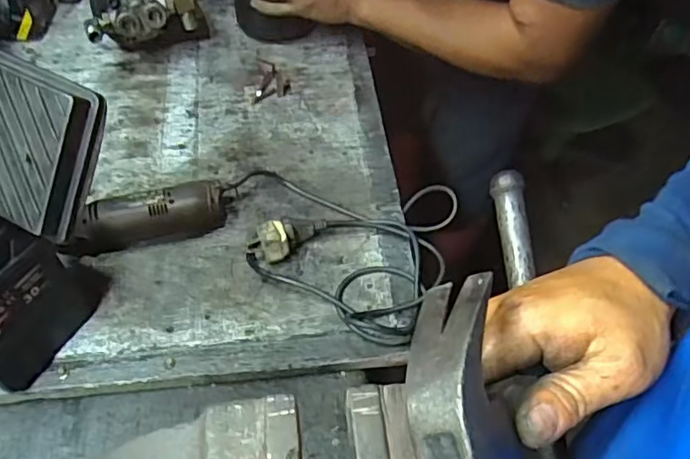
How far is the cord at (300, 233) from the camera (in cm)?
62.7
